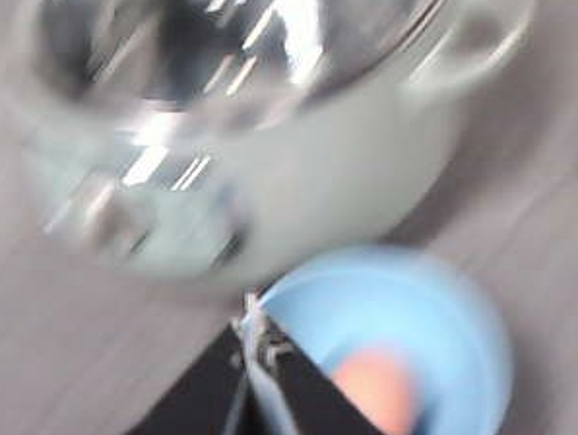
does the egg at pixel (373,393) sit closer to the lens than the spot at (299,16) does
[1] No
[2] Yes
2
please estimate depth for the spot at (61,331)
[1] 47.4 cm
[2] 7.1 cm
[3] 13.4 cm
[4] 25.2 cm
1
Report the depth value at the spot at (299,235).
[1] 19.5 cm
[2] 41.4 cm
2
Please verify whether the lens is less than 20 cm from the spot at (152,224).
[1] Yes
[2] No
2
How far does the camera sit from the spot at (447,204)?
[1] 49.3 cm
[2] 99.6 cm
1
I want to know how far the egg at pixel (373,393) is from the spot at (419,224).
[1] 6.1 cm
[2] 12.8 cm
2
what depth is the spot at (419,224) at
[1] 87.5 cm
[2] 48.7 cm
[3] 27.1 cm
[4] 15.1 cm
2
Give an estimate of the distance between the spot at (86,30) and the spot at (299,16).
[1] 20.0 cm
[2] 12.8 cm
2
